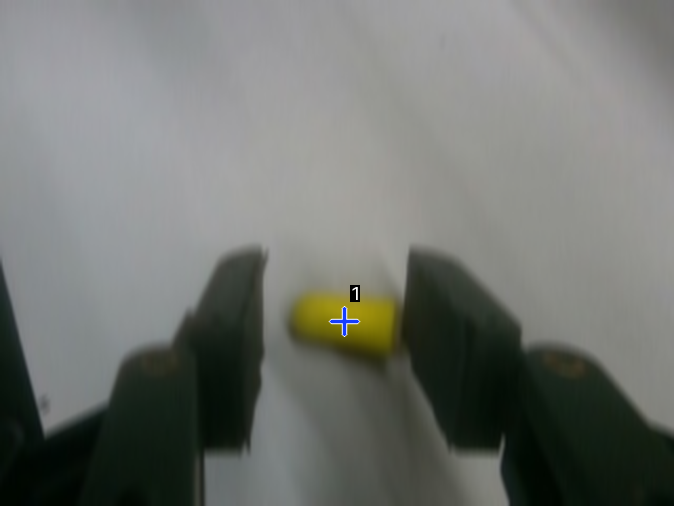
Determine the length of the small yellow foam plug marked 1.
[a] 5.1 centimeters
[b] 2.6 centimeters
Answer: b
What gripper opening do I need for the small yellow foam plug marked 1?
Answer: 1.2 centimeters
